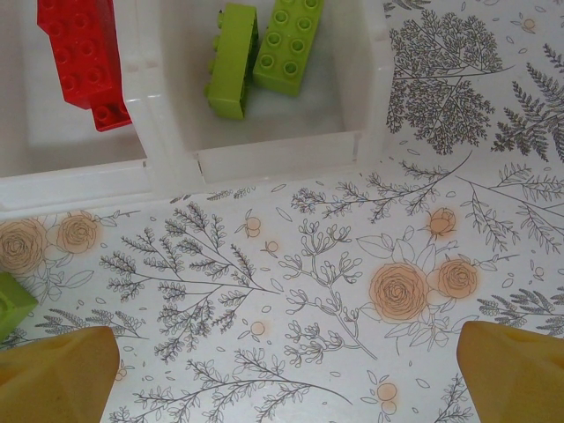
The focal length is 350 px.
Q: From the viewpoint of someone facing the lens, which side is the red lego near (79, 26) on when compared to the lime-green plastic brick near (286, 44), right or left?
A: right
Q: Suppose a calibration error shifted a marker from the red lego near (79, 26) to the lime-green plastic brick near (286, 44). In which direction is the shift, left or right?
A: right
